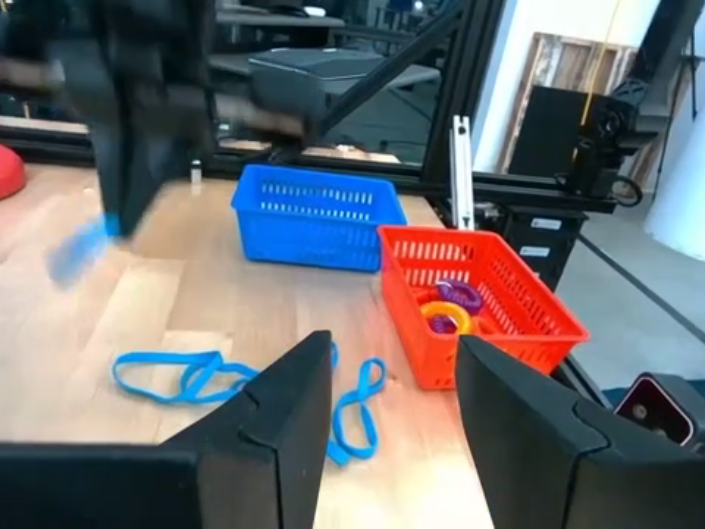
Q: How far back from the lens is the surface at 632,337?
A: Estimated at 2.00m.
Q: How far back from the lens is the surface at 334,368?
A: Estimated at 0.33m.
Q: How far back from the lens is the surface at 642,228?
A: Estimated at 3.20m.
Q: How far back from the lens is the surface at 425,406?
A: Estimated at 0.32m.
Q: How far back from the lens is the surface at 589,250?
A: Estimated at 2.73m.
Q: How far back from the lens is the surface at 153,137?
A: Estimated at 0.24m.
